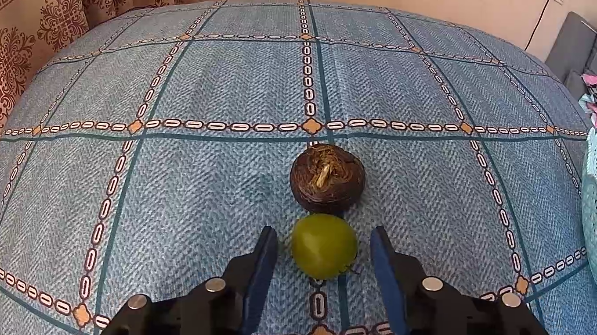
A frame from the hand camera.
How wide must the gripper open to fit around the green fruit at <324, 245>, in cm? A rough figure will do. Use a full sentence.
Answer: The breadth of the green fruit at <324, 245> is about 3 centimeters.
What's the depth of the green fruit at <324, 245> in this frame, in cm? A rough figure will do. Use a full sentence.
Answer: The depth of the green fruit at <324, 245> is 11 centimeters.
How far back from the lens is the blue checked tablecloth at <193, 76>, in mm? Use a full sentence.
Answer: The depth of the blue checked tablecloth at <193, 76> is 190 millimeters.
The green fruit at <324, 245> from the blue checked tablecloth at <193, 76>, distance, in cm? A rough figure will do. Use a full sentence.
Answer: Between the green fruit at <324, 245> and the blue checked tablecloth at <193, 76>, the distance is 17 centimeters.
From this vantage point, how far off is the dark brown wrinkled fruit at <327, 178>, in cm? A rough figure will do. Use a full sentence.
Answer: In camera coordinates, the dark brown wrinkled fruit at <327, 178> has a depth of 13 centimeters.
